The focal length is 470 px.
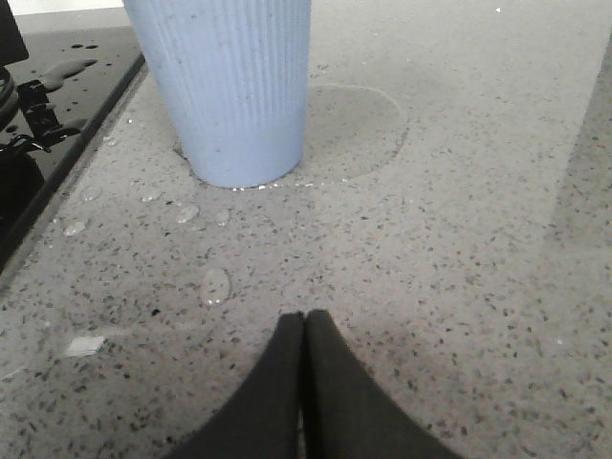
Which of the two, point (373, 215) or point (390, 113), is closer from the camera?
point (373, 215)

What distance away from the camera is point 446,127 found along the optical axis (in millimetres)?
248

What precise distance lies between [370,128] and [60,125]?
17.3cm

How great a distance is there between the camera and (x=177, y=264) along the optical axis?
0.177 m

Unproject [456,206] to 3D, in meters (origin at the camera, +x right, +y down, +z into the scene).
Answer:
(0.061, -0.006, 0.194)

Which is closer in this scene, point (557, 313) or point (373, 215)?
point (557, 313)

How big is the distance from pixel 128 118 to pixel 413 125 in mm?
167

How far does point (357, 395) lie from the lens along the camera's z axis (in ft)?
0.255

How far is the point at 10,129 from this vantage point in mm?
264

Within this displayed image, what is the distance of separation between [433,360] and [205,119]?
4.95 inches

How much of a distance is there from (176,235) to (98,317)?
45 mm

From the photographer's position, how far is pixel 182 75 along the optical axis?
0.175 m

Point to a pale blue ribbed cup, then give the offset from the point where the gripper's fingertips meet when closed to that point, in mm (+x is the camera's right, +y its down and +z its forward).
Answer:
[224,86], offset (-33, -82, 61)

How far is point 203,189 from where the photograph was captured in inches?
8.54

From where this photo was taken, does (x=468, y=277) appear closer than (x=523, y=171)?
Yes

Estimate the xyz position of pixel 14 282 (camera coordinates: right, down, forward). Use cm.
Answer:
(-10.9, 2.3, 17.5)

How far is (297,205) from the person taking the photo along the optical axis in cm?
20.2

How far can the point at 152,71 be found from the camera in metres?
0.186
